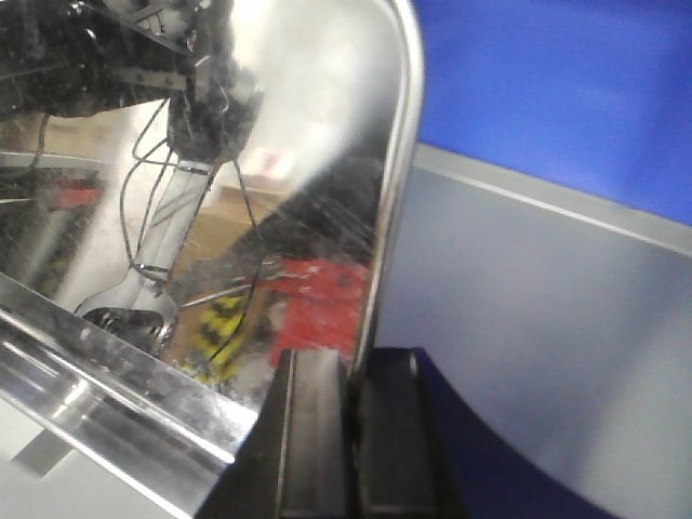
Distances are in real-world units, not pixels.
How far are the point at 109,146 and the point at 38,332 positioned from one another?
0.260ft

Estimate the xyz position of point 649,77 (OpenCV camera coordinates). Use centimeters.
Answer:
(17.6, -9.4, 31.0)

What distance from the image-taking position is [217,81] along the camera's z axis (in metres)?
0.131

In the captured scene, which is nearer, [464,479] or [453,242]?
[464,479]

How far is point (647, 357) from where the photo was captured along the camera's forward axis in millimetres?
326

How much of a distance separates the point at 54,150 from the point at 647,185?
0.336m

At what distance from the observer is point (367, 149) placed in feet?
0.374

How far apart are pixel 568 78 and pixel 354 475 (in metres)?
0.318

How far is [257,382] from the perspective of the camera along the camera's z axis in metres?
0.165

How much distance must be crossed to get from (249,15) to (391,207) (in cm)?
5.8

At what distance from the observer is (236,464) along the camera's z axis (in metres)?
0.079

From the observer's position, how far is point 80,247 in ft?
0.597

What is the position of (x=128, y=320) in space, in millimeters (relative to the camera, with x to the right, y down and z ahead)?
(-71, 26, 177)

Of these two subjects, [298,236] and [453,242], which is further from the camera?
[453,242]

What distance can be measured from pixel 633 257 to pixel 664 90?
0.114m

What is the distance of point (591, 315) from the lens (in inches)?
13.67

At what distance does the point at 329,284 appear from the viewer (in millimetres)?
127

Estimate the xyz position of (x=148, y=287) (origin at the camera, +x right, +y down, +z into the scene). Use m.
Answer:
(-0.061, 0.015, 0.168)

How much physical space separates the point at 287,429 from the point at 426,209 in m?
0.343

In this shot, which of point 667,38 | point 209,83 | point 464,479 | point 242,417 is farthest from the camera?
point 667,38

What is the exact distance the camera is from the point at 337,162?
11.9 centimetres

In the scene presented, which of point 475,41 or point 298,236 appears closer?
point 298,236

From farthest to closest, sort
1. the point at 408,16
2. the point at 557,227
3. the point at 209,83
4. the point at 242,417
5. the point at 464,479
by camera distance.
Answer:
the point at 557,227
the point at 242,417
the point at 209,83
the point at 408,16
the point at 464,479
